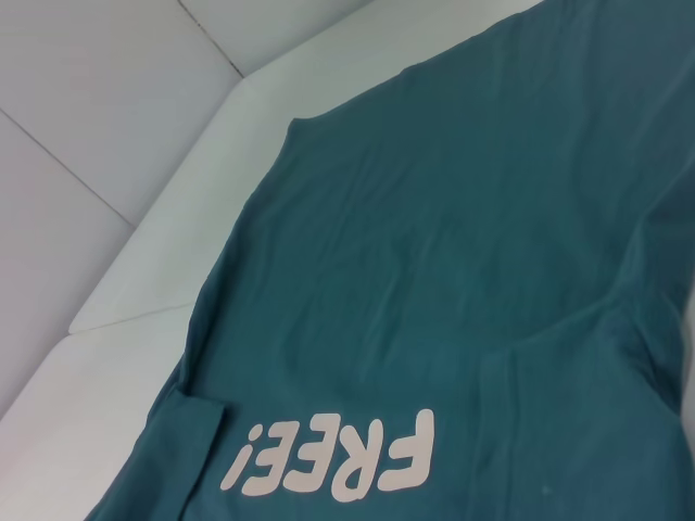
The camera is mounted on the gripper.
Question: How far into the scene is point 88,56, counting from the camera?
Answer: 1026 mm.

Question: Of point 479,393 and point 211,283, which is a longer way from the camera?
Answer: Point 211,283.

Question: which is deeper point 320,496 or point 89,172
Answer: Point 89,172.

